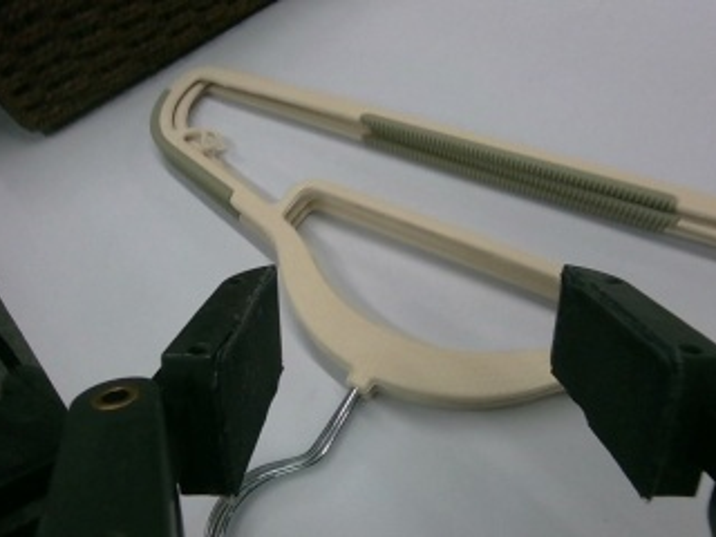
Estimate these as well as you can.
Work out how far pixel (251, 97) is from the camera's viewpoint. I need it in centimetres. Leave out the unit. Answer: 29.8
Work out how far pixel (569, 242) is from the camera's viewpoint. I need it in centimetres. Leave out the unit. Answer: 20.3
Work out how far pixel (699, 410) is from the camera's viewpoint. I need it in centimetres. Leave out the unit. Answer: 6.8
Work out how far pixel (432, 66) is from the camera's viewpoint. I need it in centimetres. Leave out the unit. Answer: 29.3
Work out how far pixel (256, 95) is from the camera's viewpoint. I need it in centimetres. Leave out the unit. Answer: 29.5
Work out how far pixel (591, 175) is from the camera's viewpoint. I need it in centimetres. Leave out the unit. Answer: 21.4
